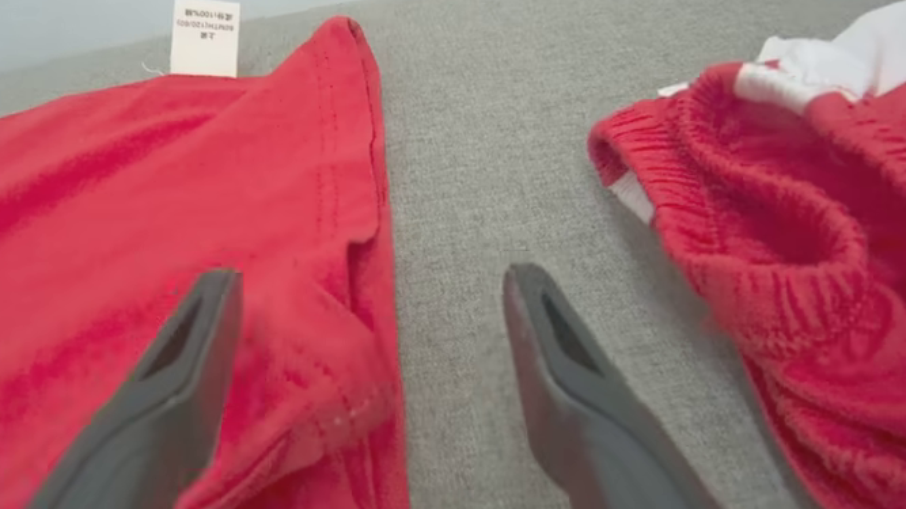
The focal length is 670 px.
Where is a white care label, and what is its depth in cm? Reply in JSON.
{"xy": [205, 19], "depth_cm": 25.8}
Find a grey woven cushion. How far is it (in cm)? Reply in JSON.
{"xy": [512, 57], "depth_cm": 24.6}
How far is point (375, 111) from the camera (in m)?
0.217
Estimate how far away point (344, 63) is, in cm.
23.4
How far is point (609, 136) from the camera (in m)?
0.164
